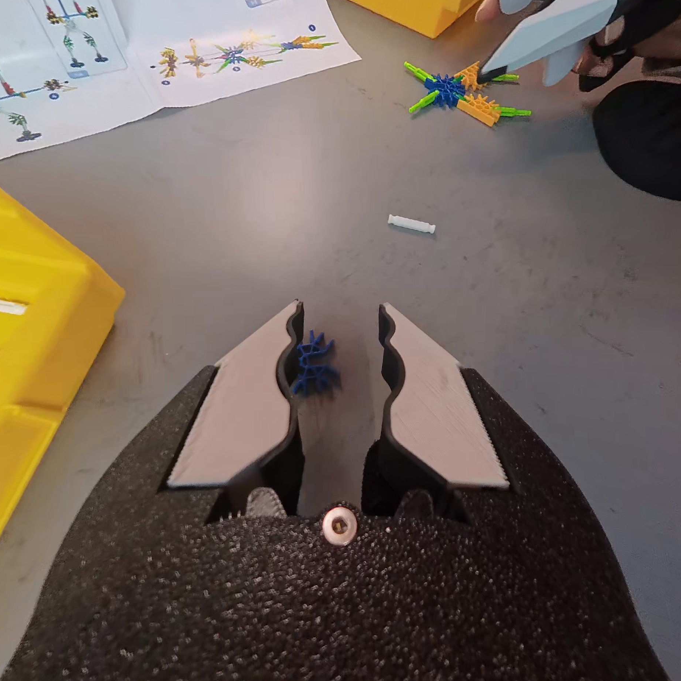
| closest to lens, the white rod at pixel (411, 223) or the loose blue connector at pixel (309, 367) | loose blue connector |
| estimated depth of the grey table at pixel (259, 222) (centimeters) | 21 |
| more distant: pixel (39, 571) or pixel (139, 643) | pixel (39, 571) |
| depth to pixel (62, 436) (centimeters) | 15 |
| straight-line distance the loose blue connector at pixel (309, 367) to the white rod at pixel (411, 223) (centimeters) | 12 |
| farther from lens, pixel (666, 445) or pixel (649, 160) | pixel (649, 160) |
